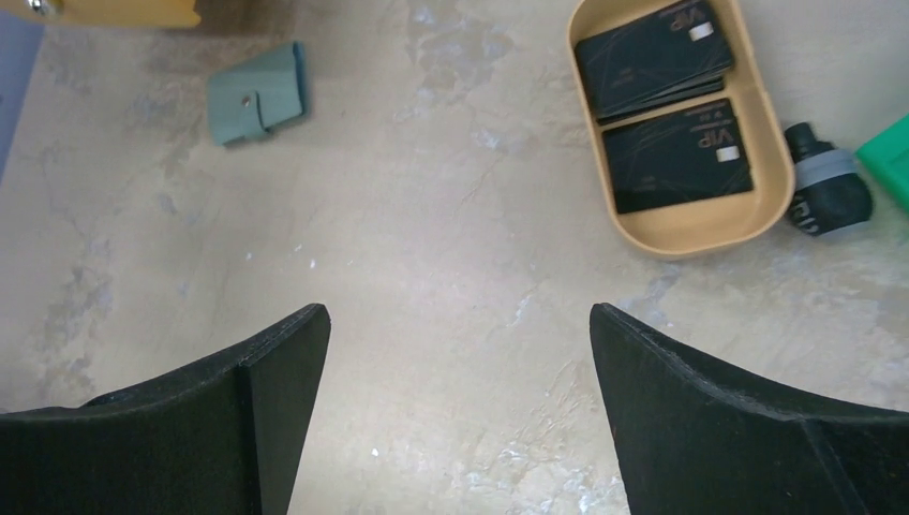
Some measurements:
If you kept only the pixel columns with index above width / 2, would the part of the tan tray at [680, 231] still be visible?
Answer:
yes
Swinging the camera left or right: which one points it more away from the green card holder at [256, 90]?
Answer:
right
